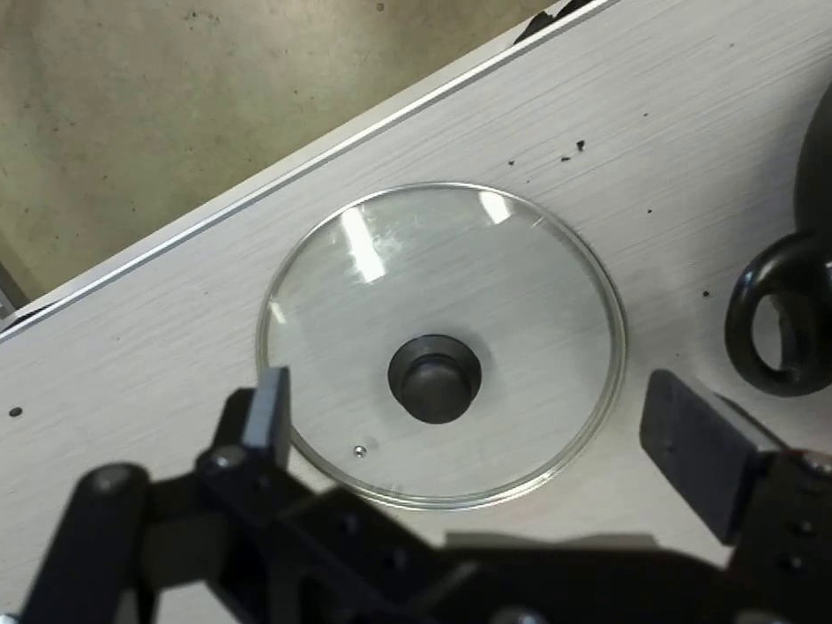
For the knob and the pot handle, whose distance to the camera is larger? Of the knob and the pot handle, the more distant from the viewpoint is the knob.
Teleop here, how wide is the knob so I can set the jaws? The width across the knob works out to 2.2 inches.
